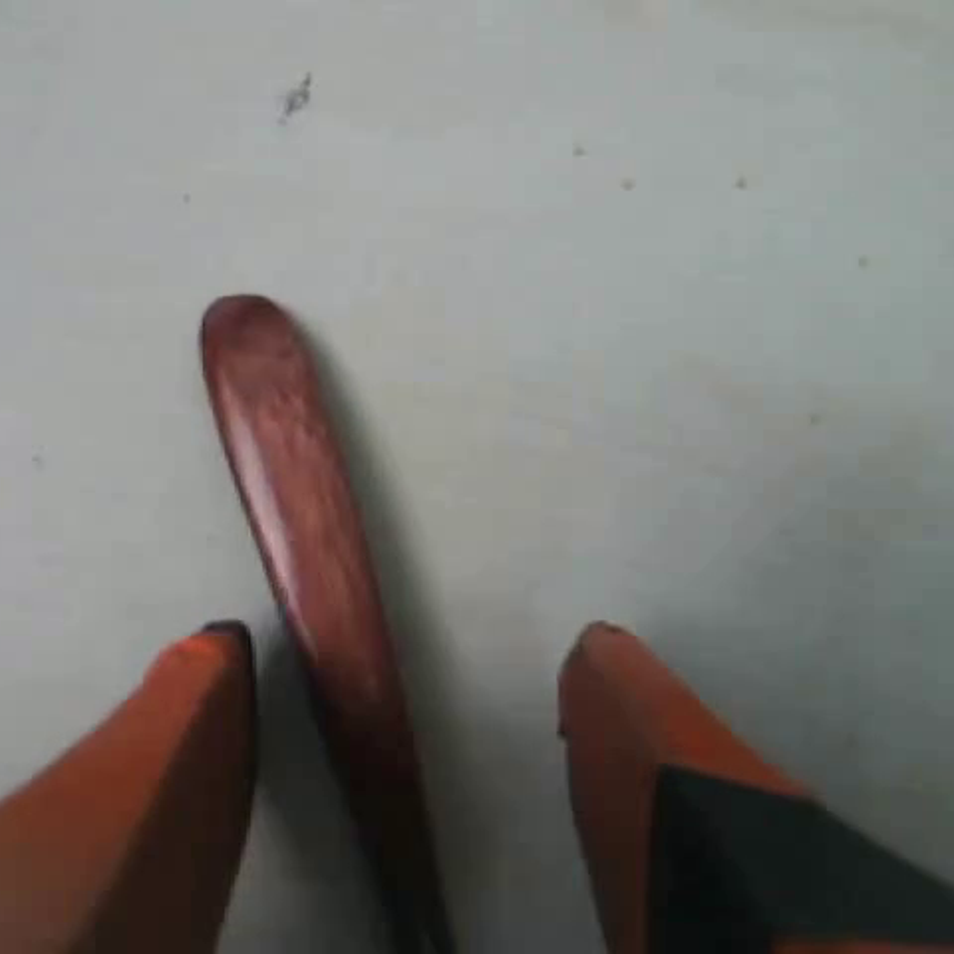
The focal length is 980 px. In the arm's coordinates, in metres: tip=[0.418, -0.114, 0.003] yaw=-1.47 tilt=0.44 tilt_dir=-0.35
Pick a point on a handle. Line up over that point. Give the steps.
Handle: pixel (305, 519)
Spot straight below the gripper: (418, 688)
Gap right in the picture ≈ -0.014 m
Gap up in the picture ≈ 0.021 m
Picture right, in the arm's axes = (cos(yaw), sin(yaw)) = (cos(-1.47), sin(-1.47)) = (0.101, -0.995)
Picture up, in the arm's axes = (-sin(yaw), cos(yaw)) = (0.995, 0.101)
Move = gap right · picture right + gap up · picture up = -0.014 · (0.101, -0.995) + 0.021 · (0.995, 0.101) = (0.019, 0.016) m
Target = tip + move = (0.418, -0.114) + (0.019, 0.016) = (0.437, -0.098) m
Length of the move = √(0.019² + 0.016²) = 0.025 m
Already lined up (within 0.02 m)? 0.025 ≥ 0.02, so no
